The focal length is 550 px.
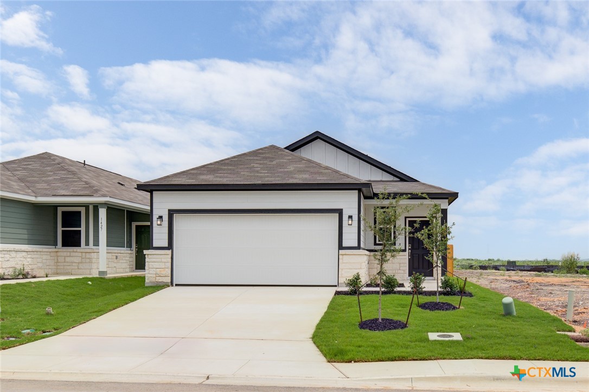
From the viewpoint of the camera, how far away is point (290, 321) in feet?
41.1

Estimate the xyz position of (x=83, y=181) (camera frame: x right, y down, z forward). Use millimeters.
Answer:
(-8566, -584, 22469)

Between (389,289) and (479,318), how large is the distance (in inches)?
168

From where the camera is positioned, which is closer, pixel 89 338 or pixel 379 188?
pixel 89 338

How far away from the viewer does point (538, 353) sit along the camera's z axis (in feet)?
30.2

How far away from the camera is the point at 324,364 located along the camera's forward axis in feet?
29.7

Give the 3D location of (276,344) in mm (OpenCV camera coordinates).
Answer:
(-349, 2845, 10602)

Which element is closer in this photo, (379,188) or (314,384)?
(314,384)

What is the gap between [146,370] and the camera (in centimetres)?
878

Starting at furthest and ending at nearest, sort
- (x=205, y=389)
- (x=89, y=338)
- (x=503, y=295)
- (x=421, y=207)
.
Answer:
(x=421, y=207) > (x=503, y=295) > (x=89, y=338) > (x=205, y=389)

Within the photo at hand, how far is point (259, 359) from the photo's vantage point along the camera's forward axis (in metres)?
9.43

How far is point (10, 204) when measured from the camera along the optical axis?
784 inches

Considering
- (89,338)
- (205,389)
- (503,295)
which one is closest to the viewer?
(205,389)

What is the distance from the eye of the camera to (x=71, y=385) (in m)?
8.05

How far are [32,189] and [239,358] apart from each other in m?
15.5

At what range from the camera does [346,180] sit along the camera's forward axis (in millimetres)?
17578

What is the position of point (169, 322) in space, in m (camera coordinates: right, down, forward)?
(-2.89, 2.91, 12.77)

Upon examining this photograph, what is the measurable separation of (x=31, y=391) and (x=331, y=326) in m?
5.93

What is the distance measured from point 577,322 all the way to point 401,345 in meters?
5.12

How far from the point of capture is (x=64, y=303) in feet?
53.5

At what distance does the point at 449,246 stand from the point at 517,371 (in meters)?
12.5

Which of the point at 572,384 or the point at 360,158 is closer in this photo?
the point at 572,384

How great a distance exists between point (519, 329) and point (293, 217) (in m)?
8.46
